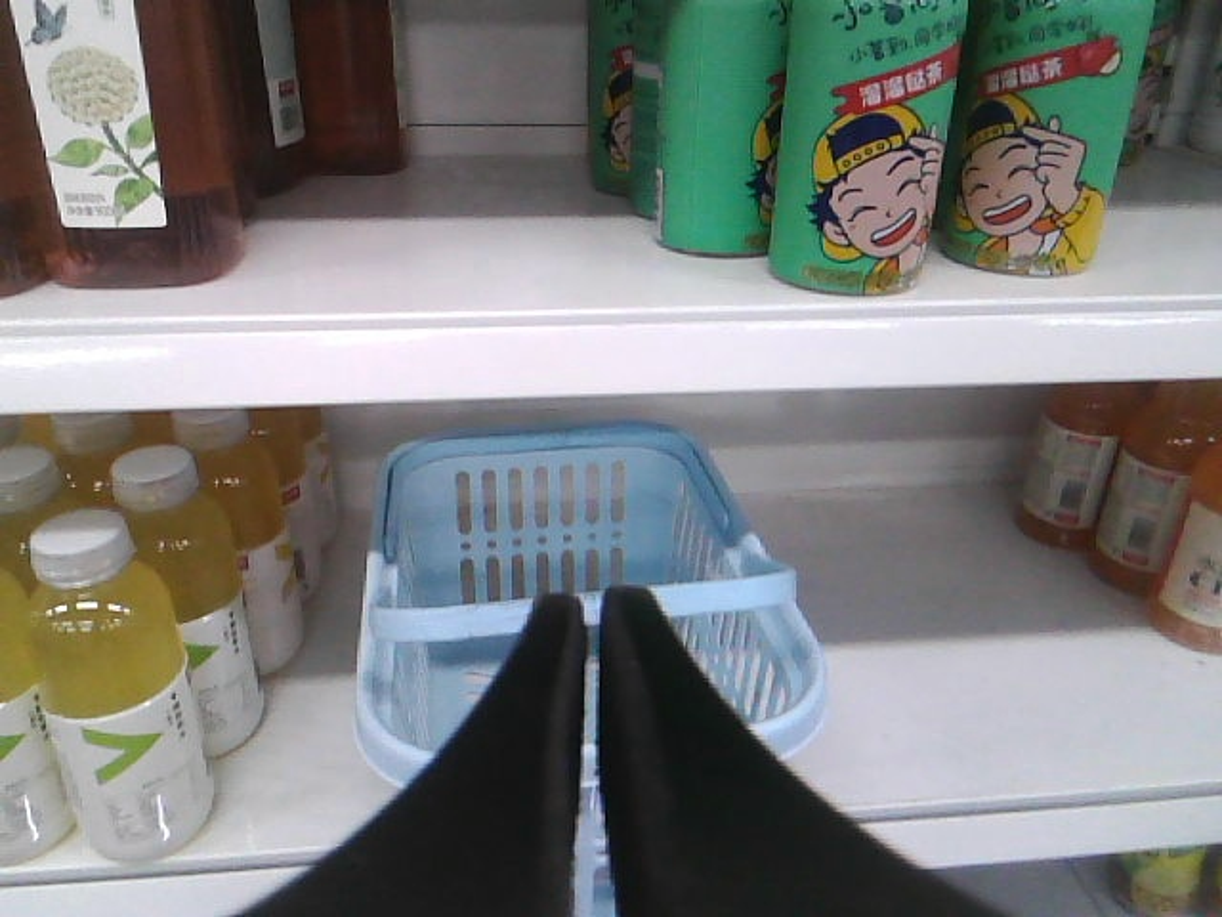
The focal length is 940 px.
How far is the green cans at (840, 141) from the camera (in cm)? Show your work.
Physical size ≈ 6.2 cm
Edge pixels: (783, 136), (943, 151)
Apparent size = √((943 − 783)² + (151 − 136)²) = 161 px
Distance from the camera = focal length × physical size ÷ apparent size = 940 × 6.2 ÷ 161 = 36.2 cm
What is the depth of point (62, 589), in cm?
42.1
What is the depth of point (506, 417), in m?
0.75
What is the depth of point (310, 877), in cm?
6.1
